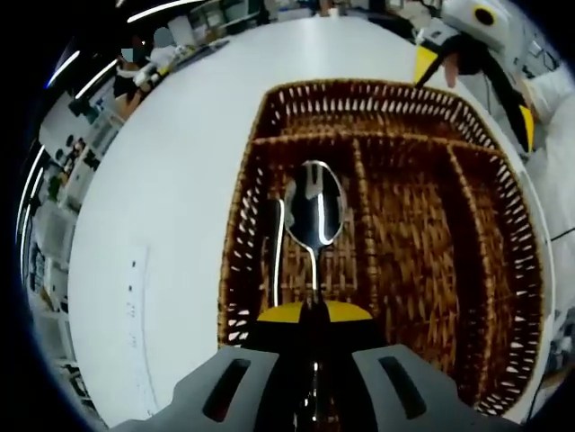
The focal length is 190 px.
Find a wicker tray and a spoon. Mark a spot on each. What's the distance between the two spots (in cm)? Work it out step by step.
Wicker tray: pixel (434, 252), depth ~ 12.4 cm
Spoon: pixel (314, 200), depth ~ 13.6 cm
Difference in the image plane ~ 10.3 cm
Depth difference = 13.6 - 12.4 = 1.2 cm
Straight-line distance = sqrt(difference in the image plane**2 + depth difference**2) = sqrt(10.3**2 + 1.2**2) = 10.4 cm
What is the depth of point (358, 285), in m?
0.124
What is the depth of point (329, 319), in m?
0.081
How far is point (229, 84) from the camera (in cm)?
29.4
